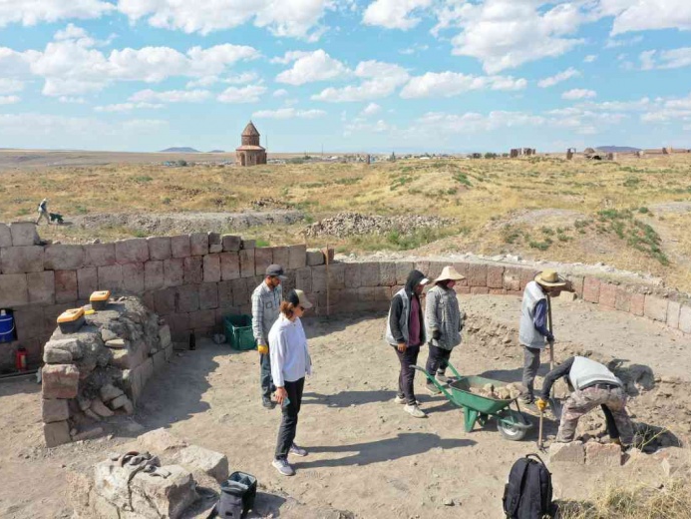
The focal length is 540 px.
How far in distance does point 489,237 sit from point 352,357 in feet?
32.9

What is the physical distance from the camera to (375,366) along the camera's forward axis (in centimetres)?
975

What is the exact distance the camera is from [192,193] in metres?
38.9

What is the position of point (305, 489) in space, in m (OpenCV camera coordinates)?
(-0.44, 2.52, 5.97)

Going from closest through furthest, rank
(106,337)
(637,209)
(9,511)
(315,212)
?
(9,511)
(106,337)
(637,209)
(315,212)

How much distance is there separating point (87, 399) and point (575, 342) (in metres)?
7.77

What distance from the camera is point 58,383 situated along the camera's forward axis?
7.14 meters

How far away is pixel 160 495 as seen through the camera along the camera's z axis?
14.6ft

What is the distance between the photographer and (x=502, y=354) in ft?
33.6

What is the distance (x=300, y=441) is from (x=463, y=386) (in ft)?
7.63

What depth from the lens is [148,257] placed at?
10735 mm

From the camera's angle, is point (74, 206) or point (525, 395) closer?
point (525, 395)

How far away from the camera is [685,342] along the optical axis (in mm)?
9285

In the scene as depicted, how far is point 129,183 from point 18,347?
1520 inches

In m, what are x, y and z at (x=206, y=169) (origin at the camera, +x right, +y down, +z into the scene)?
(-16.13, -10.51, 63.45)

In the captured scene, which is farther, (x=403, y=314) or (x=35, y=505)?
(x=403, y=314)

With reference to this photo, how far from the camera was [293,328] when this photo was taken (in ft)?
19.6

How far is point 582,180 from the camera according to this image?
4017cm

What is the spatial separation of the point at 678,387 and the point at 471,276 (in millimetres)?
5262

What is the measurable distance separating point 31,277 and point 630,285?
38.5ft

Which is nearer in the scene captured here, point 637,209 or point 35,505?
point 35,505

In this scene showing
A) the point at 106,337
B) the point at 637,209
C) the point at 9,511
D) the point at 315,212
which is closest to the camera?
the point at 9,511

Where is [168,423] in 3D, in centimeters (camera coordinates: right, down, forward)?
(-251, 232, 770)
